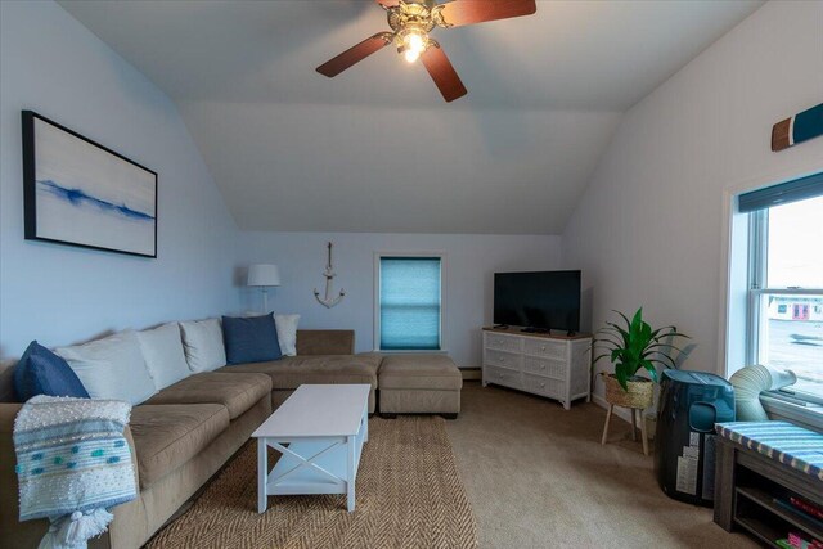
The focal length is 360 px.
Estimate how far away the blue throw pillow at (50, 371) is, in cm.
151.5
